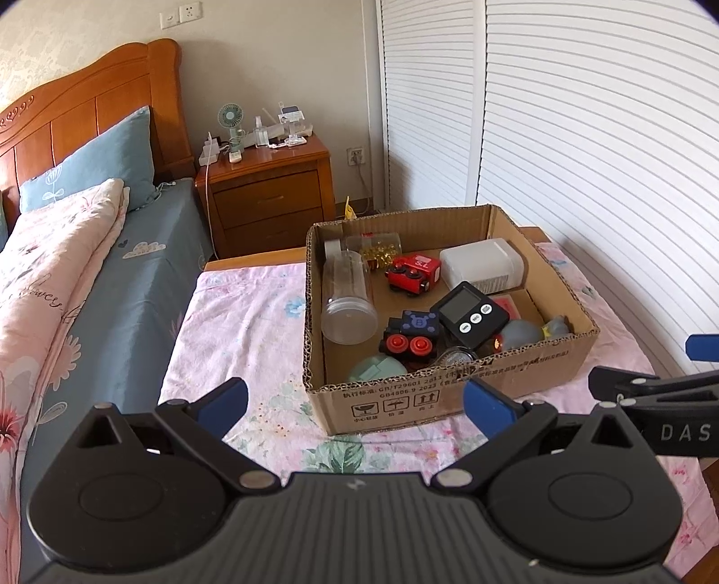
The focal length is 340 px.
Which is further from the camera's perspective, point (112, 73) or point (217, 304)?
point (112, 73)

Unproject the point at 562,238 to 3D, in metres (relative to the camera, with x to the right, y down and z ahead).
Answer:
(0.409, -0.124, 0.562)

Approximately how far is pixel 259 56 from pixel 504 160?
3.592 ft

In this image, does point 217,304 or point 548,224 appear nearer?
point 217,304

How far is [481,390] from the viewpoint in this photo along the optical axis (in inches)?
4.75

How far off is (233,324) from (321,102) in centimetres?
127.9

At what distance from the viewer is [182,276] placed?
2.634 feet

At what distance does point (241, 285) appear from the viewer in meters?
0.45

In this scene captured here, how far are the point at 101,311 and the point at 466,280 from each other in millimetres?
704

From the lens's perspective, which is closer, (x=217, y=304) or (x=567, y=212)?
(x=217, y=304)

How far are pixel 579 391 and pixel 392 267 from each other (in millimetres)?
252

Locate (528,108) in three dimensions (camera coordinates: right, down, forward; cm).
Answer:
(34.9, -39.1, 52.8)

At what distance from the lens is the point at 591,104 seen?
14.90 inches

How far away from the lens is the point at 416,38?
2.797 ft

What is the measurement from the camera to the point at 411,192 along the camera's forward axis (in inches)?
52.53

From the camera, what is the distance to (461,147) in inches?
33.40

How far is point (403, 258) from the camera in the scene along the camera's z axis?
0.39 m

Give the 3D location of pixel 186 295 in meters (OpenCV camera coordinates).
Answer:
(-0.445, -0.015, 0.802)

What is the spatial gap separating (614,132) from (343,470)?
0.59 m

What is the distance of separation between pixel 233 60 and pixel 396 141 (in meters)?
0.79

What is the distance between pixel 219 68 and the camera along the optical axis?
41.34 inches

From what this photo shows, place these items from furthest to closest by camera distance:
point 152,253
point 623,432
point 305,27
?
point 305,27, point 152,253, point 623,432

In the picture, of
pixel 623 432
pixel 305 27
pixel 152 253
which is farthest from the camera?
pixel 305 27
